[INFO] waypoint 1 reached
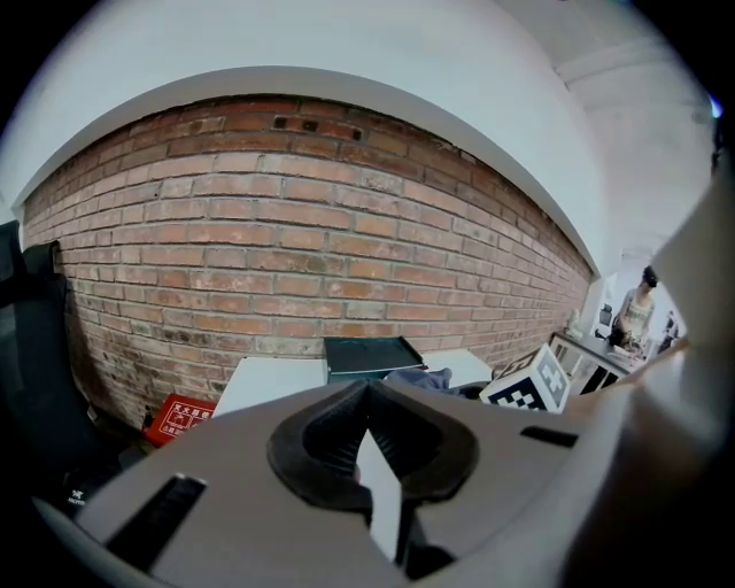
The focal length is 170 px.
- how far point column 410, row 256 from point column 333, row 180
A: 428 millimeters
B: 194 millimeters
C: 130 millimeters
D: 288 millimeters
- D
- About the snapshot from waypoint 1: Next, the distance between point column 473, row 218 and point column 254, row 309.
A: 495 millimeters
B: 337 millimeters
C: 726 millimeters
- C
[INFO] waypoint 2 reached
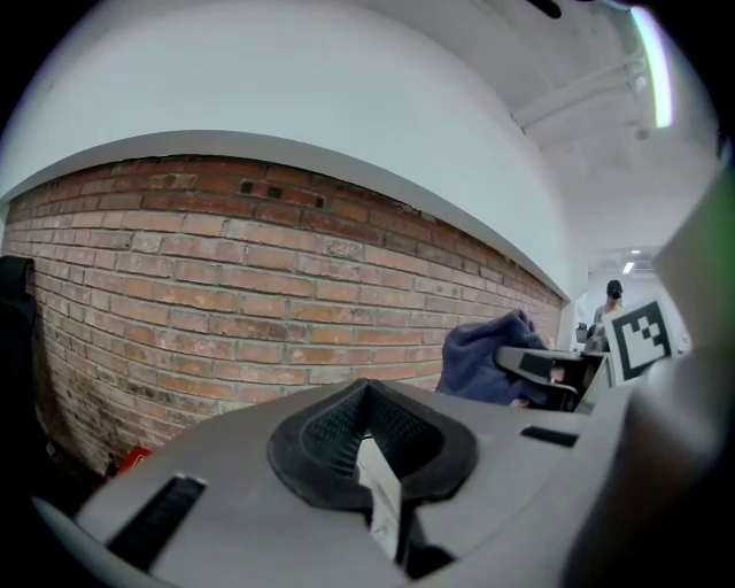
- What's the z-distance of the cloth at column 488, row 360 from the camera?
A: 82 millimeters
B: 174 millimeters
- B
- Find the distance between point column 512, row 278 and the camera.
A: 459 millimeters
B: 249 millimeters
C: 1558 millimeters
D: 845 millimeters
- D
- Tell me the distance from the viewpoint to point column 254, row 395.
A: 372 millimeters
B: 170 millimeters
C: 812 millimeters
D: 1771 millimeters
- A
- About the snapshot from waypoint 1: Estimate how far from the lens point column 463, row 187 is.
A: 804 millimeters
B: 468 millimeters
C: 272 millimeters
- B
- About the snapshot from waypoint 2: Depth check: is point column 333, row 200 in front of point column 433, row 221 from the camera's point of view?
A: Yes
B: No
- A
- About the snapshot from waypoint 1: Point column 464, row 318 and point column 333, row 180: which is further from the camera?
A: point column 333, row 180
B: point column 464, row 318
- B
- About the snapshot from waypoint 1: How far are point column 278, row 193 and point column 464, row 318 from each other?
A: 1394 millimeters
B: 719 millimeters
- B
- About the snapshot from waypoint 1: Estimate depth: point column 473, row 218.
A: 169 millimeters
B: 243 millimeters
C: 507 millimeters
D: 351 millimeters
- C
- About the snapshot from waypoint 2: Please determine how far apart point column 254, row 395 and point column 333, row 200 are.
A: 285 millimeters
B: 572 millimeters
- B
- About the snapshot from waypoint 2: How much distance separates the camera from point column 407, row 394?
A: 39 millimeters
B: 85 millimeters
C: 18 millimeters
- B
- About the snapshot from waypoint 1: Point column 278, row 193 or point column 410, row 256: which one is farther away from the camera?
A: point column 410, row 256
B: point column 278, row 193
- A
